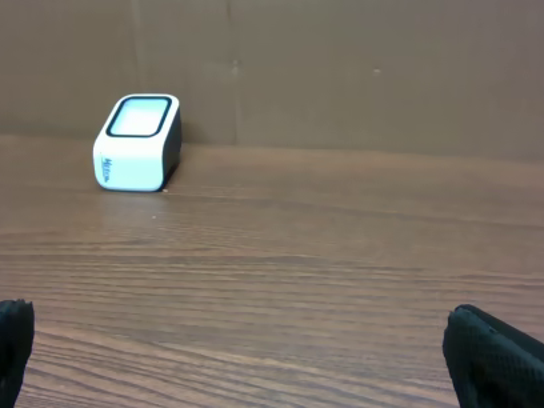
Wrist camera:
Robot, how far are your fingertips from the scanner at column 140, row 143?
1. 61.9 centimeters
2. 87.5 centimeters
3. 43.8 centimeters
3.
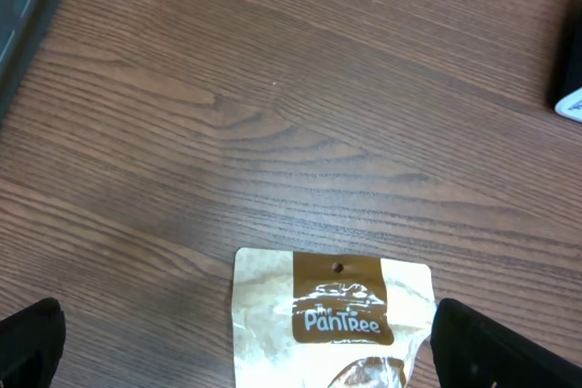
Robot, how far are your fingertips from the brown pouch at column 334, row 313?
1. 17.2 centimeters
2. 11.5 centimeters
1.
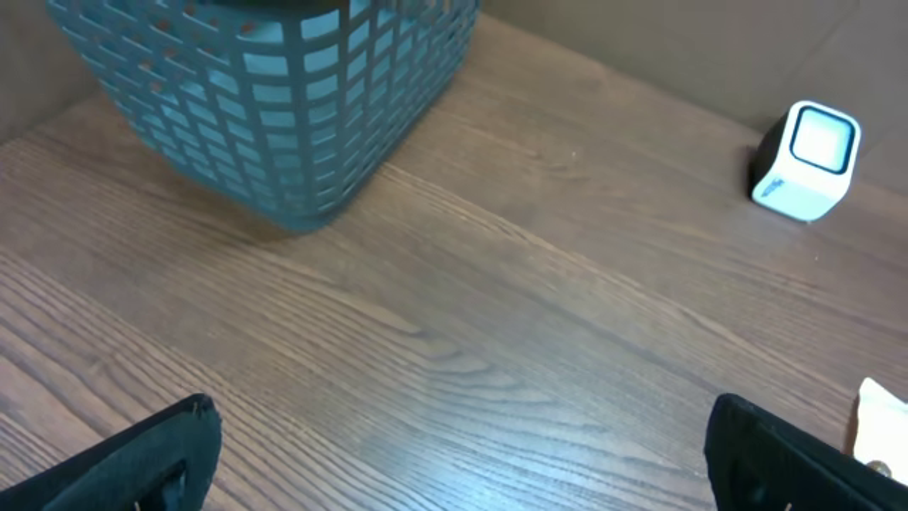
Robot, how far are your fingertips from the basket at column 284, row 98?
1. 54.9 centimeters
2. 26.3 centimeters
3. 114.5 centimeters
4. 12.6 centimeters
2.
